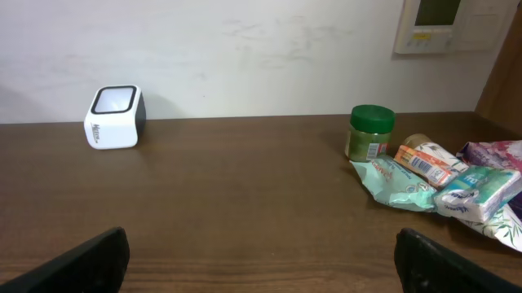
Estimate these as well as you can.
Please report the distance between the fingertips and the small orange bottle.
34.9 cm.
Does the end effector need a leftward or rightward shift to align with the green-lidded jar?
Right.
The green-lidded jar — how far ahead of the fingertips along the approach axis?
30.8 cm.
